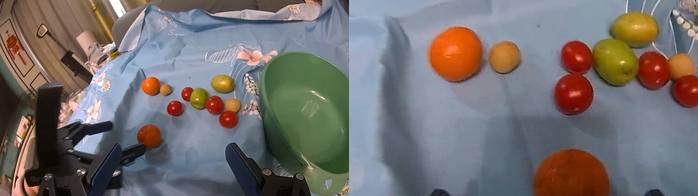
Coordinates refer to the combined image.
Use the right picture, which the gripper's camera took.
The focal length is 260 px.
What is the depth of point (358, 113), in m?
0.162
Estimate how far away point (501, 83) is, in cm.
20.4
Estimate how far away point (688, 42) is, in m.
0.215
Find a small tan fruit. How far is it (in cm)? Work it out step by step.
Pixel: (505, 57)
Opposite edges: (488, 62), (520, 52)
Span in pixels = √((520 - 488)² + (62 - 52)²) = 34 px
Physical span ≈ 2.7 cm
Distance from the camera = focal length × physical span / span in pixels = 260 × 2.7 / 34 = 20.6 cm
